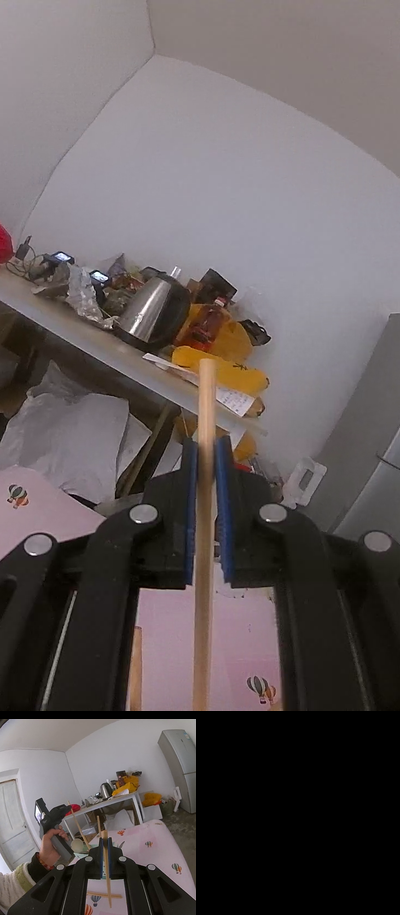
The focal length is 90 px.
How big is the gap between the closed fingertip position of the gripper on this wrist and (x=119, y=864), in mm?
55

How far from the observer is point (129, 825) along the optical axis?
1432mm

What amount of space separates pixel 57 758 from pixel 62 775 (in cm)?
57.8

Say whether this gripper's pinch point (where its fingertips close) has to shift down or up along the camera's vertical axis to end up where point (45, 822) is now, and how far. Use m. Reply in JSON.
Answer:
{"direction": "up", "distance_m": 0.025}

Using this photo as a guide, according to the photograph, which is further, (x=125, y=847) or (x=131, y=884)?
(x=125, y=847)

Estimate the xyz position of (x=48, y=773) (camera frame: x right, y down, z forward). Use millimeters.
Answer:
(-1210, -1026, 1805)

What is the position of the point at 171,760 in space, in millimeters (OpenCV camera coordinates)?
(1326, -1065, 1063)

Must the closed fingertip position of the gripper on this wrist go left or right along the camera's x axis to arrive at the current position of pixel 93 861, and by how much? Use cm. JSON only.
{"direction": "left", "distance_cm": 1.9}

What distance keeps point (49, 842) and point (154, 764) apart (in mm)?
2154

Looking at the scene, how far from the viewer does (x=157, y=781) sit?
1.558 meters

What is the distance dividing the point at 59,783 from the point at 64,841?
222.7 centimetres

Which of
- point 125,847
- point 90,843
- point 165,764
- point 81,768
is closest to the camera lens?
point 125,847

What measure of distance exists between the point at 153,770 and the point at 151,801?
71.3cm

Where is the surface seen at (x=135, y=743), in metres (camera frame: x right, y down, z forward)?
(0.776, -1.653, 1.461)

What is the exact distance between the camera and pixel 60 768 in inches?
84.51

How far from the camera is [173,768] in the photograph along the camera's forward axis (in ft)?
3.777

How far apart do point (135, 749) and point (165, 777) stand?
0.910 meters

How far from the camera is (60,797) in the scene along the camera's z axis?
2025 millimetres

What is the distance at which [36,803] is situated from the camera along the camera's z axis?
0.244 meters

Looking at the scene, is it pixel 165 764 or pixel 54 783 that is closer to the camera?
pixel 165 764

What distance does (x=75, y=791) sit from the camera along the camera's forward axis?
8.239 feet

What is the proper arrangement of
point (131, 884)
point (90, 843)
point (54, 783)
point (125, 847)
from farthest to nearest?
point (54, 783) → point (90, 843) → point (125, 847) → point (131, 884)

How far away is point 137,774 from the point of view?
5.091ft

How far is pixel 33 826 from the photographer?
1.370m

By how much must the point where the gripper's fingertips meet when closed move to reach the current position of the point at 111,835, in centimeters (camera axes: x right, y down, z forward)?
(8.4, 10.3, 54.8)

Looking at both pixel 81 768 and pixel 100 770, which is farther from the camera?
pixel 81 768

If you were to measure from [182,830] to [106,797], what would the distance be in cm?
114.8
